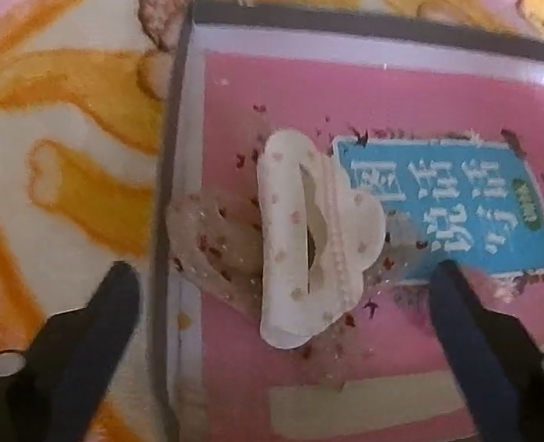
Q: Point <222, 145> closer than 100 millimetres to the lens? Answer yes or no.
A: no
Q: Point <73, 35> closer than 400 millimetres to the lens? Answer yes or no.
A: yes
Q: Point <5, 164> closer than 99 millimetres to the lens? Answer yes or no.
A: no
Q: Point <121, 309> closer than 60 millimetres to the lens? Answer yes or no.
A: no
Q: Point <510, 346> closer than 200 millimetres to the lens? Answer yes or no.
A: yes
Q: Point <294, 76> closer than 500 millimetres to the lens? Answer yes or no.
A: yes
